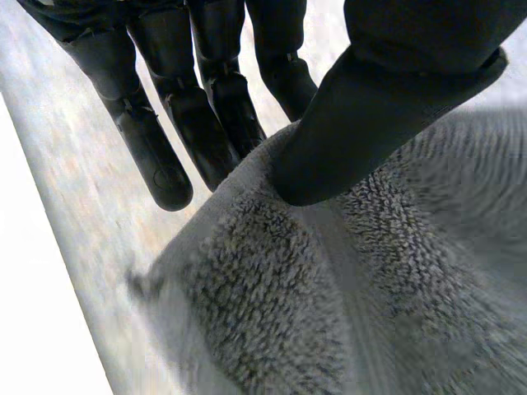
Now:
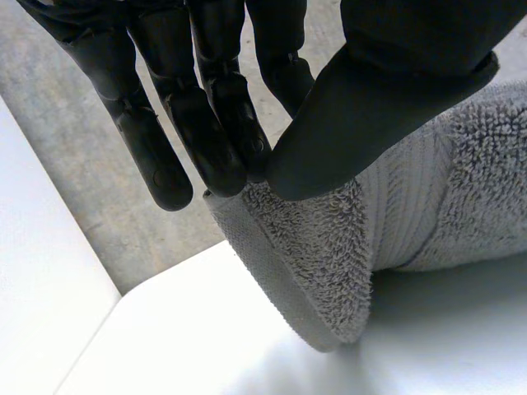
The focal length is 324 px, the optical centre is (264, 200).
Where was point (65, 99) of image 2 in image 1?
[122, 280]
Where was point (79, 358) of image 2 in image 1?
out of view
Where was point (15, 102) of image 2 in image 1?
[81, 284]
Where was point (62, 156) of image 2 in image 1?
[112, 334]
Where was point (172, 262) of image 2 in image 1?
out of view
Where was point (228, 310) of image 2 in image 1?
out of view
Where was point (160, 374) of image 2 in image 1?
out of view
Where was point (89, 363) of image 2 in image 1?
out of view
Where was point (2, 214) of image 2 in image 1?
out of view
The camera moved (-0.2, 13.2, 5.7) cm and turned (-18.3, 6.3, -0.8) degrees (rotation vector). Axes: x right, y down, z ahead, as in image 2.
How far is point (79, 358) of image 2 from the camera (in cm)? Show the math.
Match in image 1: out of view, so can't triangulate
Depth ≈ 42.0 cm
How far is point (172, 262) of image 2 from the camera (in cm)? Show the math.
Match in image 1: out of view, so can't triangulate
Depth ≈ 63.0 cm
